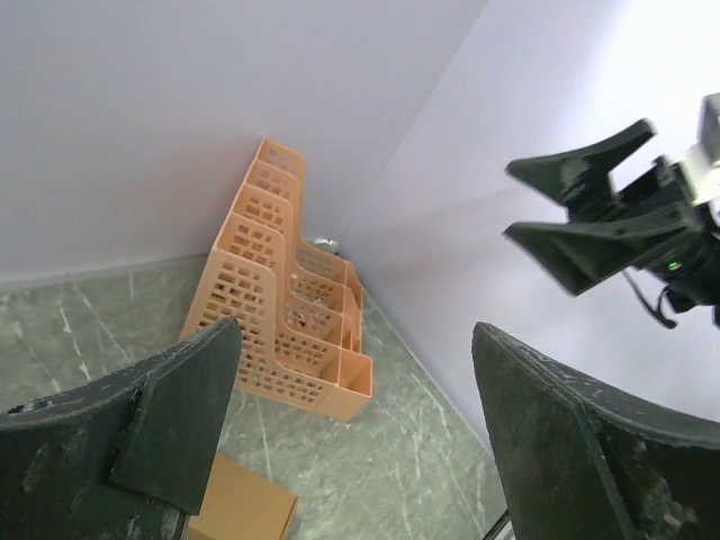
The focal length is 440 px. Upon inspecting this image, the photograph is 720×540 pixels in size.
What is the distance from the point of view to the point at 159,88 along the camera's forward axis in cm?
59.2

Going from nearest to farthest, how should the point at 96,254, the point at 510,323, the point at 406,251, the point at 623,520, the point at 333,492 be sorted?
the point at 623,520 < the point at 333,492 < the point at 96,254 < the point at 510,323 < the point at 406,251

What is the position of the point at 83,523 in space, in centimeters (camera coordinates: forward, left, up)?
(7.5, 4.7, -4.3)

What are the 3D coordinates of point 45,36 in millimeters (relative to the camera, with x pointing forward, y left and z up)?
(476, 342, 258)

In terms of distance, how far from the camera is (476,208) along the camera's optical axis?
87.8 centimetres

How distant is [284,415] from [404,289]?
431 mm

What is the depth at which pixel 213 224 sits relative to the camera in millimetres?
851

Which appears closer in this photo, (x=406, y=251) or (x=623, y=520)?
(x=623, y=520)

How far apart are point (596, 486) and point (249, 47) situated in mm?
684

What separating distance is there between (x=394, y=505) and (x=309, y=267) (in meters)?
0.479

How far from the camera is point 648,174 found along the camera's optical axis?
0.372 m

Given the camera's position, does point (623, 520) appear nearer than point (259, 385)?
Yes

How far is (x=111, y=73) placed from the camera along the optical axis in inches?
21.38

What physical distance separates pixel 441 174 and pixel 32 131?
69.3cm

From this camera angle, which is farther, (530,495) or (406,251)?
(406,251)

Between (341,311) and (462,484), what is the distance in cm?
39.6

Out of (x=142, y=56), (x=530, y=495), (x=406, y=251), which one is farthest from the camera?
(x=406, y=251)

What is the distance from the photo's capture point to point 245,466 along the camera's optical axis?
647 millimetres

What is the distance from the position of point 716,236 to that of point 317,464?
601 millimetres

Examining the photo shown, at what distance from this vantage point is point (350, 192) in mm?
1041

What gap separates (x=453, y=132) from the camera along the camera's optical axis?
88.6 cm

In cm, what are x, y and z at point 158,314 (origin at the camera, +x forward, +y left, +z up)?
(75.1, 34.4, -7.1)

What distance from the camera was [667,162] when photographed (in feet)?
1.168
